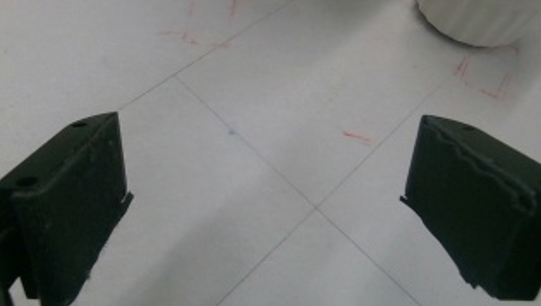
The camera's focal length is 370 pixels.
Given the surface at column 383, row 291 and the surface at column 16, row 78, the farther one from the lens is the surface at column 16, row 78.
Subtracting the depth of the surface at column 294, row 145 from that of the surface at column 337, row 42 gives 37 millimetres.
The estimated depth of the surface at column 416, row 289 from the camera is 144 millimetres.
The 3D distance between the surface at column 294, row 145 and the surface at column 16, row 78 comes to 132 millimetres.
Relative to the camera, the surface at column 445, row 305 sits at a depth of 142 millimetres.
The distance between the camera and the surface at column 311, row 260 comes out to 143 millimetres.
